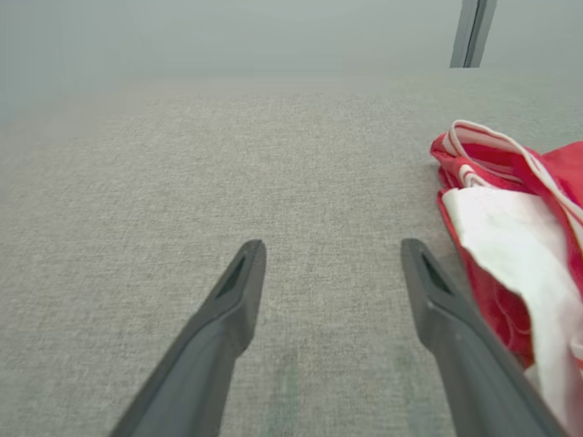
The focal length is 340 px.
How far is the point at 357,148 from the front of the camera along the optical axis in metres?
0.24

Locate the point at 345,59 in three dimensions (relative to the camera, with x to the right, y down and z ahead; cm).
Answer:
(10.3, -30.4, 64.3)

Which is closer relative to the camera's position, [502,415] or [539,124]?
[502,415]

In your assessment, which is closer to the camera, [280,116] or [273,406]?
[273,406]

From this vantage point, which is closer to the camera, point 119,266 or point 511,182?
point 511,182

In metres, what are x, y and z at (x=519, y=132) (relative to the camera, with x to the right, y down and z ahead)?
(0.171, -0.065, 0.234)

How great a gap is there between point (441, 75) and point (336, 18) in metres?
0.34

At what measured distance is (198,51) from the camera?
65.2 centimetres

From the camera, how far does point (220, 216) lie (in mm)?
204

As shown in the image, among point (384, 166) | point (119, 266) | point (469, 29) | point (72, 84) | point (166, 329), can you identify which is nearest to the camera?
point (166, 329)

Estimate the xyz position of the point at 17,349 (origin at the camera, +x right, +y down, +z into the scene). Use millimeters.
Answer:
(-120, 58, 162)

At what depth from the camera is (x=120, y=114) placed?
0.34m

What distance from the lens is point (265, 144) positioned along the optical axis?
257 millimetres

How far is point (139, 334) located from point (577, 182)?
0.687ft

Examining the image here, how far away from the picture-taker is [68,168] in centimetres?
27.0

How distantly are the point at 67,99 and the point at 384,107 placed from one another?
0.34 meters

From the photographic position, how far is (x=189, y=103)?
340 millimetres

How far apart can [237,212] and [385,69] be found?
22.66 inches

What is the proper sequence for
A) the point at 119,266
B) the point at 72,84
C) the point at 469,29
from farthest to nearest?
the point at 72,84
the point at 469,29
the point at 119,266

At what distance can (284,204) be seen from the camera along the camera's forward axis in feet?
0.67

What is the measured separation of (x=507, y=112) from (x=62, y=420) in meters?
0.34

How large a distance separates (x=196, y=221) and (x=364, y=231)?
0.10 meters

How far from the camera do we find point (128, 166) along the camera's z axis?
10.17 inches
